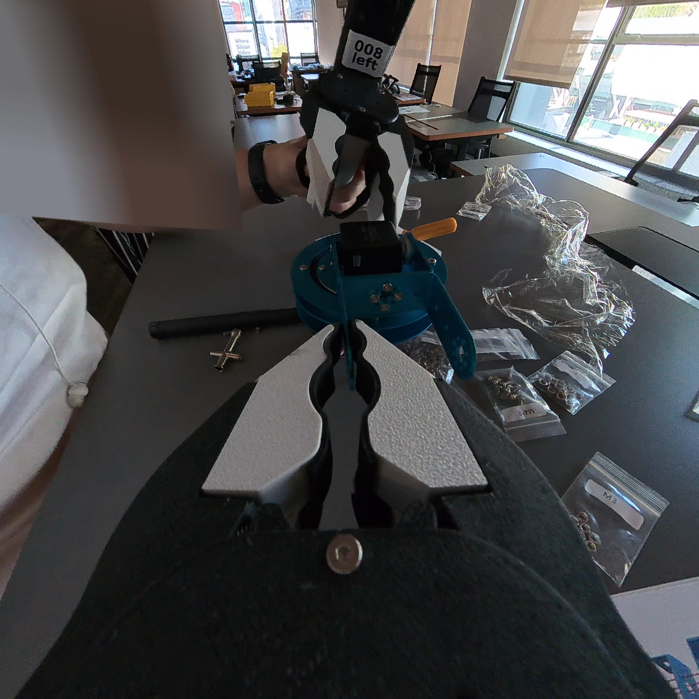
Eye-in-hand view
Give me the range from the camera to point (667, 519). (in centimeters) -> Close to 17.2 centimetres.
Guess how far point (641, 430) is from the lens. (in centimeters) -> Point (641, 430) sits about 21.1 centimetres away.
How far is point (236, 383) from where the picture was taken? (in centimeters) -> 24.7 centimetres from the camera.
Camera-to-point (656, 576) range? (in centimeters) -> Approximately 15.5 centimetres.
